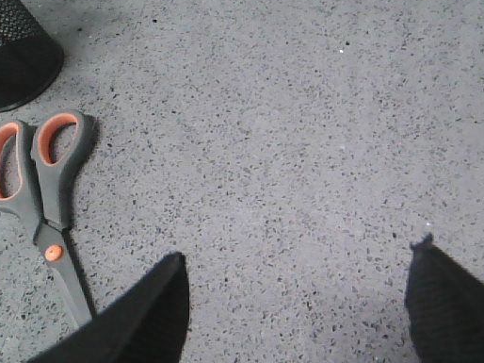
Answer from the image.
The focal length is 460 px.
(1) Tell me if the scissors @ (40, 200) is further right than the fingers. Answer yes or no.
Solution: No.
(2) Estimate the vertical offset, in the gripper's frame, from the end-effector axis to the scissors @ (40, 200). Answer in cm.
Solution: Down: 6.2 centimeters.
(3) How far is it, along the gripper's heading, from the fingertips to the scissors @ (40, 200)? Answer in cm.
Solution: ~17.7 centimeters.
